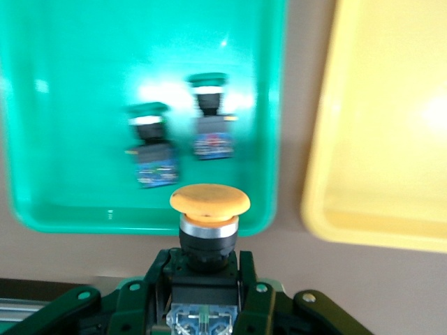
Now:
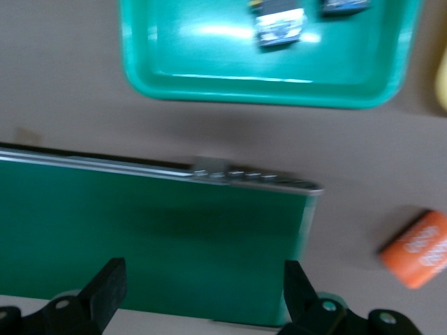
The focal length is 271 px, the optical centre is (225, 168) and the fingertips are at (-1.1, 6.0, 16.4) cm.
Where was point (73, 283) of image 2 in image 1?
out of view
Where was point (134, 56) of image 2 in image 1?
[27, 197]
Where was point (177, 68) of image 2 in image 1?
[72, 199]
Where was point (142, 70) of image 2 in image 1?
[35, 207]
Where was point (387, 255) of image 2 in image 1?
out of view
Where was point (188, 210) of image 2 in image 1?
out of view
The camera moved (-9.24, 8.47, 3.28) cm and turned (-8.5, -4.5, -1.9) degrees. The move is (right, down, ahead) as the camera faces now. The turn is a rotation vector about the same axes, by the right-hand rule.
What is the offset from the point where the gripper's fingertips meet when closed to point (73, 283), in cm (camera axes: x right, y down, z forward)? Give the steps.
Same point in image 1: out of view, so can't triangulate
Estimated depth ≈ 26.4 cm
Right of the camera = (x - centre x) × depth / focal length = (73 - 225) × 26.4 / 271 = -14.8 cm
Down from the camera = (y - centre y) × depth / focal length = (283 - 168) × 26.4 / 271 = 11.2 cm
From the fingertips = (right, down, depth) - fingertips = (-14.8, 11.2, 26.4) - (-1.1, 6.0, 16.4) = (-13.7, 5.2, 10.0) cm
Is that point where the fingertips would close? no
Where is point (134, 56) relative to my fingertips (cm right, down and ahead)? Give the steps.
Same point in image 1: (27, 197)
Lens distortion: small
With the camera's turn undone = (27, 197) rotated by (8.5, 4.5, 1.9) degrees = (58, 150)
Parallax in y = 150 - 56 = 94 px
Pixels from centre = 150 - 168 = -18 px
Depth = (focal length × move down - pixels from centre × move ahead) / parallax = (271 × 8.47 - (-18) × 3.28) / 94 = (2295.37 - (-59.04)) / 94 = 2354.41 / 94 = 25.0 cm
Right of the camera = (x - centre x) × depth / focal length = (134 - 225) × 25.0 / 271 = -8.4 cm
Down from the camera = (y - centre y) × depth / focal length = (56 - 168) × 25.0 / 271 = -10.3 cm
From the fingertips = (right, down, depth) - fingertips = (-8.4, -10.3, 25.0) - (-1.1, 6.0, 16.4) = (-7.3, -16.3, 8.6) cm
Is that point where the fingertips would close? no
